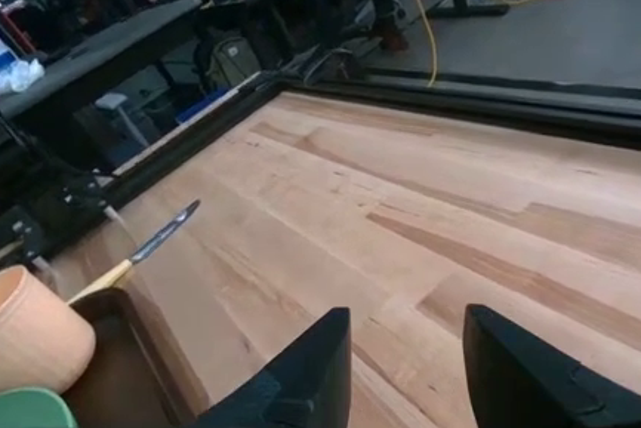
The horizontal offset in the image from the tool tip to the tray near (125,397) is 187 millimeters to the left.
The cup near (11,336) is positioned to the gripper's left.
To face the tray head-on, the arm should shift in its camera frame down.
The gripper, to aim squarely at the cup near (11,336), must move in the image down.
